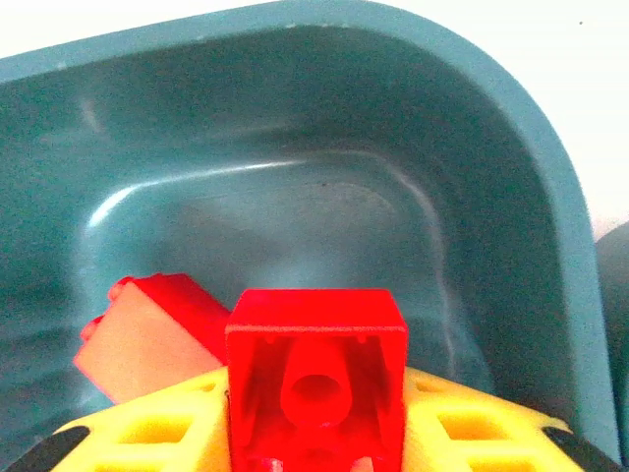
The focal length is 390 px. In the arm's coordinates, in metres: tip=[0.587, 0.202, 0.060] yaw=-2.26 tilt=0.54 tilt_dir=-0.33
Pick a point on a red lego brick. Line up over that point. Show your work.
Red lego brick: at (316, 379)
Going straight down, the gripper lands at: (317, 386)
Gap right in the image ≈ 0.004 m
Gap up in the image ≈ 0.007 m
Image right, in the arm's axes = (cos(yaw), sin(yaw)) = (cos(-2.26), sin(-2.26)) = (-0.636, -0.772)
Image up, in the arm's axes = (-sin(yaw), cos(yaw)) = (0.772, -0.636)
Move = gap right × image right + gap up × image up = 0.004 × (-0.636, -0.772) + 0.007 × (0.772, -0.636) = (0.003, -0.008) m
New position = tip + move = (0.587, 0.202) + (0.003, -0.008) = (0.590, 0.194) m
Length of the move = √(0.003² + (-0.008)²) = 0.009 m
Lined up to begin with (within 0.02 m)? 0.009 < 0.02, so yes
